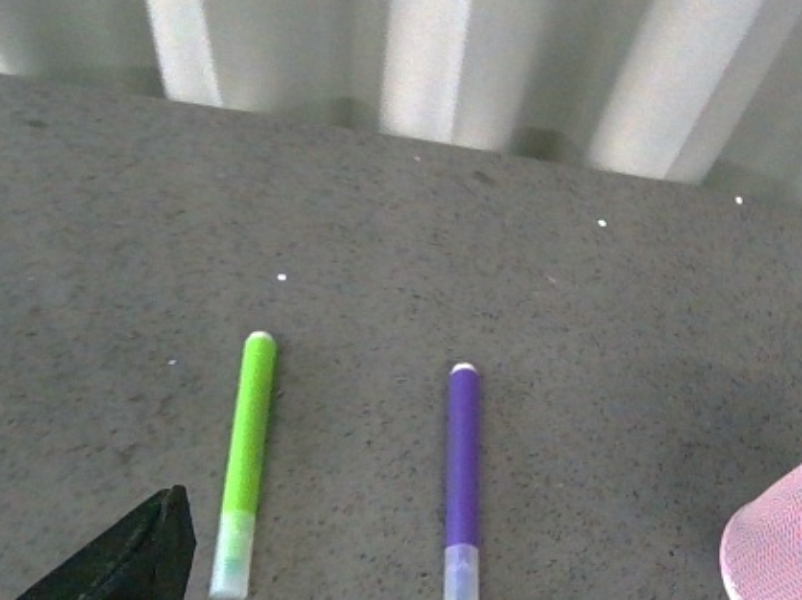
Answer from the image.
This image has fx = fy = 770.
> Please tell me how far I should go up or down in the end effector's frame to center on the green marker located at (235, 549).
Just 16.6 cm down.
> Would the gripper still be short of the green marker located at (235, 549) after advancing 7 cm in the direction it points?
Yes
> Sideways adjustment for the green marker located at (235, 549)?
9.0 cm left.
